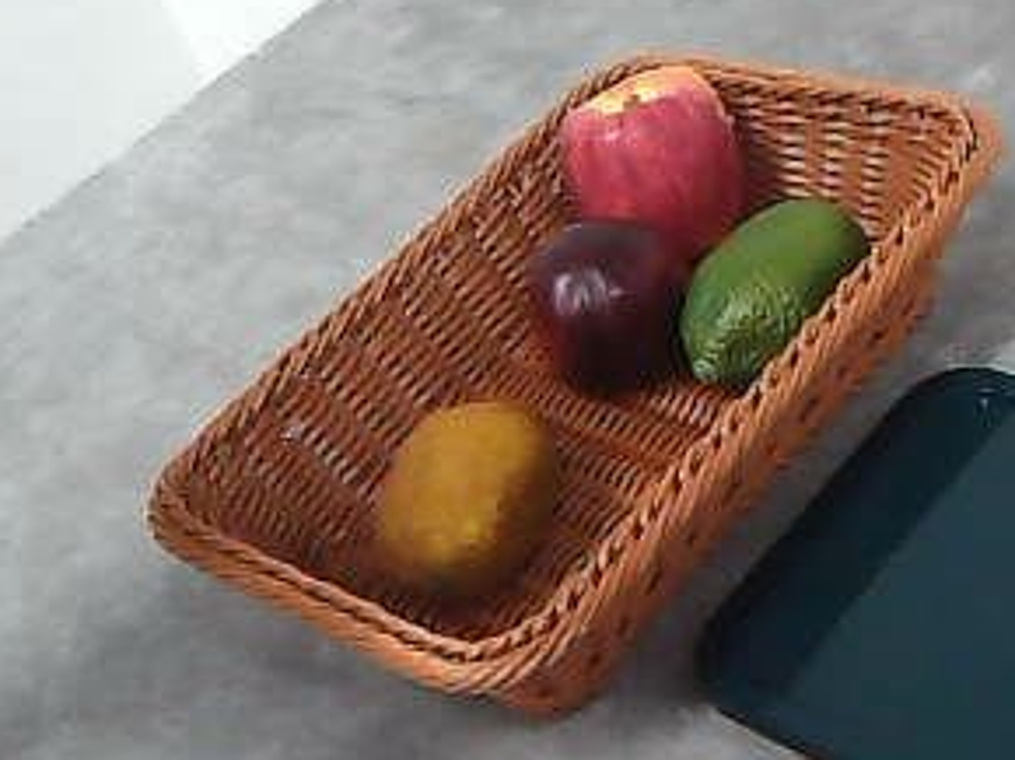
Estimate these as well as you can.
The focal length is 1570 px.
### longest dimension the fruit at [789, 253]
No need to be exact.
3 inches.

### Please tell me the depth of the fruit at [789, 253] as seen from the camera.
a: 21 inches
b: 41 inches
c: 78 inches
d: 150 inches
a

